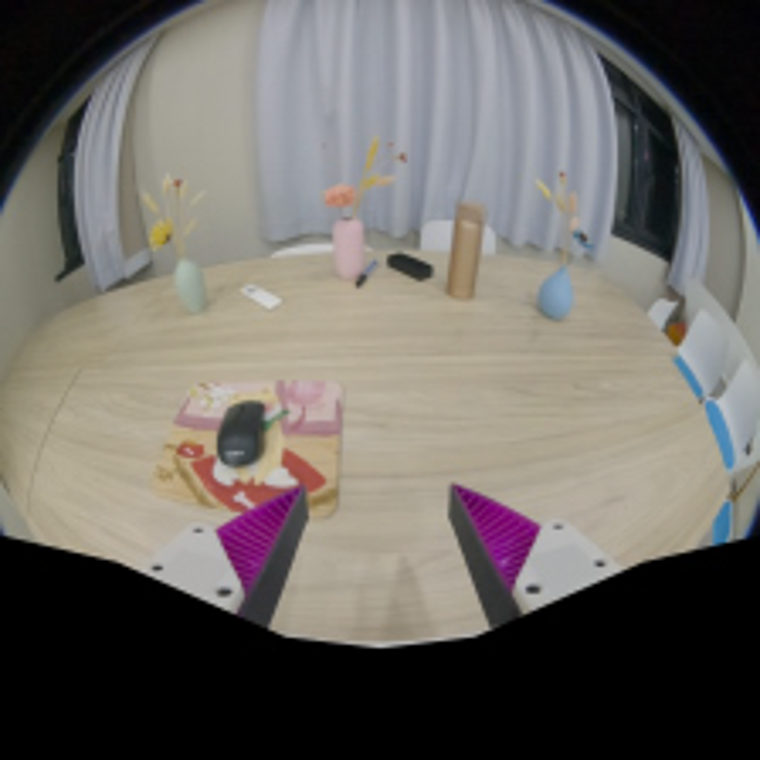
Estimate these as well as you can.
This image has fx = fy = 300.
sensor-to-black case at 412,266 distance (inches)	27
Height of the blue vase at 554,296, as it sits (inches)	4
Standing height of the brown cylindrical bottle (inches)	8
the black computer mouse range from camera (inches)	13
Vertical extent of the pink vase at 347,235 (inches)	6
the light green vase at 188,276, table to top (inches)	5
